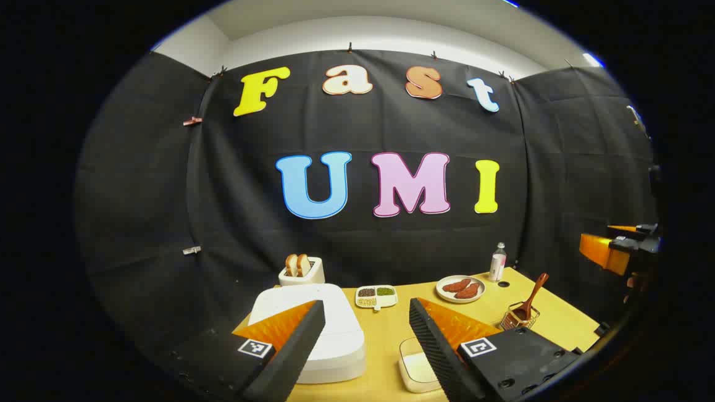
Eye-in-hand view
**I need to know: is the point at column 430, row 322 nearer the camera than the point at column 412, row 213 is?**
Yes.

**Tell me how far into the scene the point at column 479, row 250 sits, measured from the camera. I need it in cm. Tell me briefly.**
Maybe 84.4 cm.

**The point at column 445, row 110: more than 200 cm from the lens or not?**
No.

**I'd like the distance from the camera to the point at column 389, row 80. I need it in cm. Tell me briefly.**
77.4 cm.

